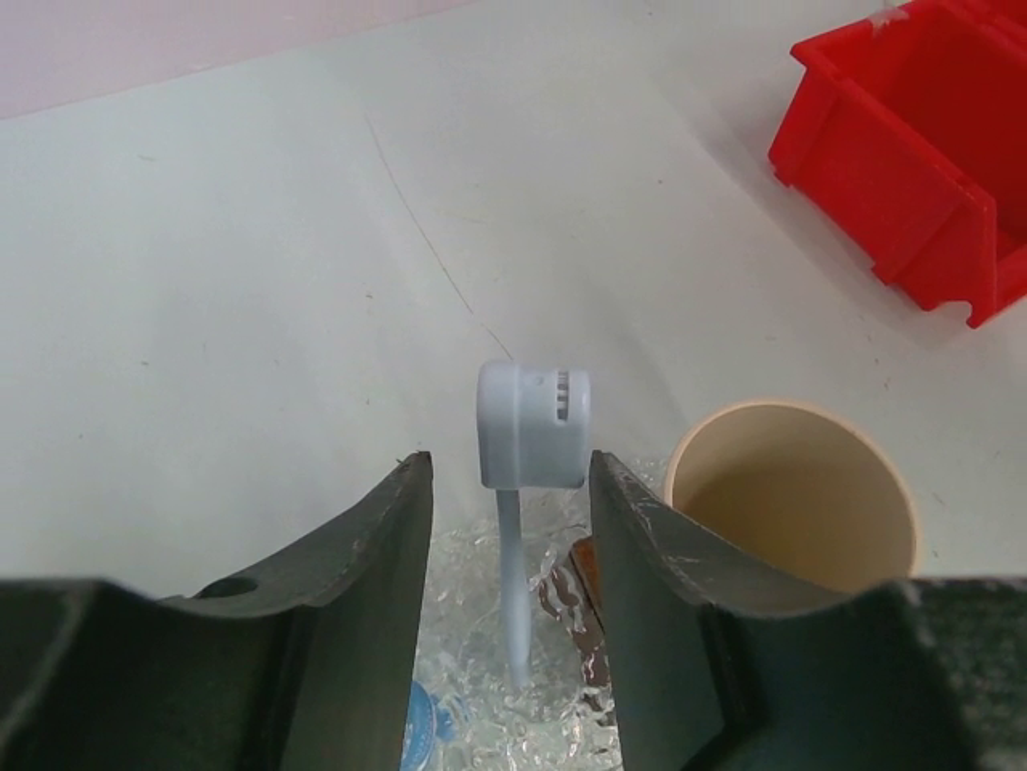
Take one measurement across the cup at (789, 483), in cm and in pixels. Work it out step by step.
True size ≈ 7.5 cm
Opposite edges: (689, 433), (917, 547)
Size in pixels = √((917 − 689)² + (547 − 433)²) = 255 px
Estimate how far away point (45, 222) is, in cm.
38.3
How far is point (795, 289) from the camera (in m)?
0.37
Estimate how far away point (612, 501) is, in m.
0.12
